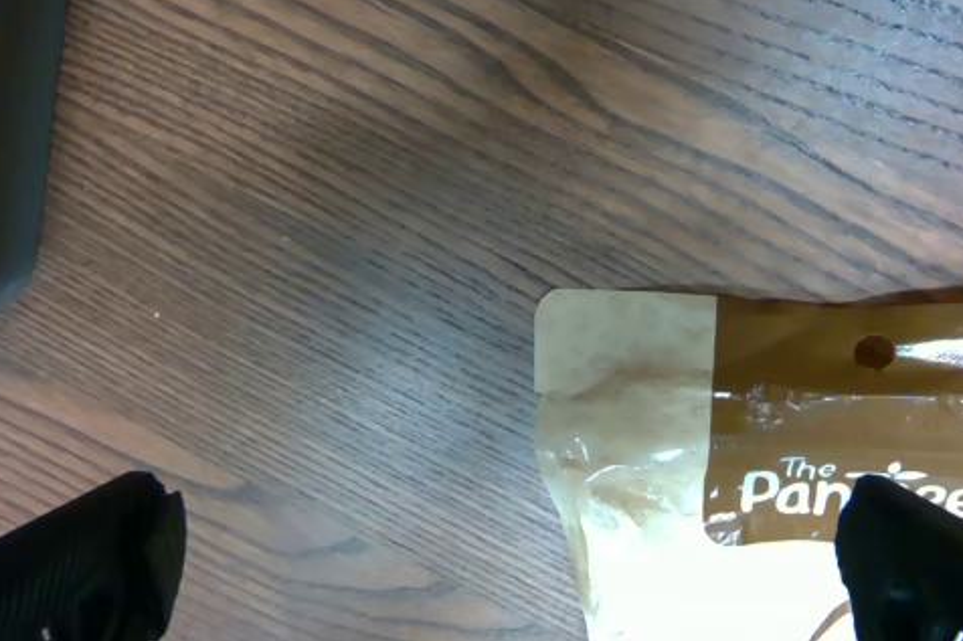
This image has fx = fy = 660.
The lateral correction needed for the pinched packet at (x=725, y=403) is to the right.
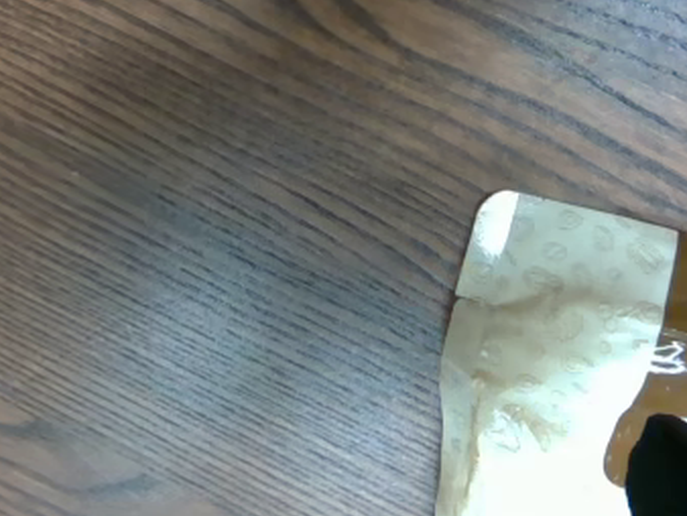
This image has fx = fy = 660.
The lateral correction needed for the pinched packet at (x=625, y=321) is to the right.
